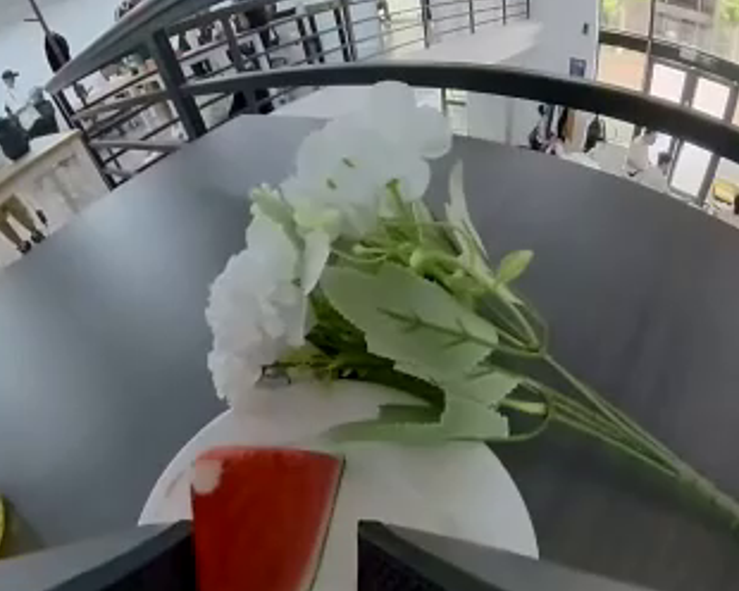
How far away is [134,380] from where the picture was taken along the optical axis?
173 millimetres

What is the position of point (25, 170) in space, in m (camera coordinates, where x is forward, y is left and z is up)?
(0.998, 1.311, 0.570)

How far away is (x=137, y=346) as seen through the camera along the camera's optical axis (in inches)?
7.54

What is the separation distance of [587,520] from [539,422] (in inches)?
1.60

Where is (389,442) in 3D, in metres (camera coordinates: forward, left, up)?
(0.124, -0.009, -0.052)

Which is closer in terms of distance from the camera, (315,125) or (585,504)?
(585,504)

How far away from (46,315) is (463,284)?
324 millimetres

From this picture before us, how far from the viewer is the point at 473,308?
0.423ft

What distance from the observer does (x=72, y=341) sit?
202 mm

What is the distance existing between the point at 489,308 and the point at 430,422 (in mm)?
46

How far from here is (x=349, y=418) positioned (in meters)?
0.14

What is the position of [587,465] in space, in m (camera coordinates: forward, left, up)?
(0.124, -0.086, -0.061)

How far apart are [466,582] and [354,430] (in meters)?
0.07

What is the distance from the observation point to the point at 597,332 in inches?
6.59

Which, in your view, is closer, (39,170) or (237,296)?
(237,296)

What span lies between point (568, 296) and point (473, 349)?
0.09m

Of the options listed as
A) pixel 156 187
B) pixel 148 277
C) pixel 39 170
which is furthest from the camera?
pixel 39 170

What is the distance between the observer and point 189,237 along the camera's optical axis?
0.904ft

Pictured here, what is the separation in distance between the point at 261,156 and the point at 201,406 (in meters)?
0.30

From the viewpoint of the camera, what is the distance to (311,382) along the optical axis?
14.3 centimetres

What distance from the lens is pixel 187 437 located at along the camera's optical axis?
0.15 meters

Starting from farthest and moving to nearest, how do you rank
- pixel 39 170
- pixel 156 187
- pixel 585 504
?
pixel 39 170
pixel 156 187
pixel 585 504
